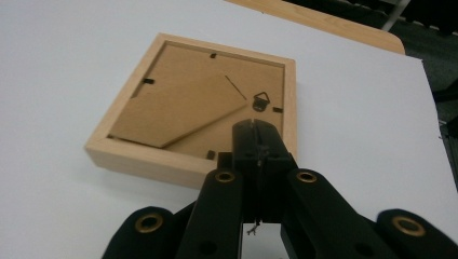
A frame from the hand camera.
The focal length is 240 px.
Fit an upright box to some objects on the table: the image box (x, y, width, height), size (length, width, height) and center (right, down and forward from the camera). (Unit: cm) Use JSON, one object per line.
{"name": "wooden picture frame", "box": [85, 33, 212, 156], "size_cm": [12.1, 12.0, 3.1], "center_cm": [-1.4, -1.5, 17.7]}

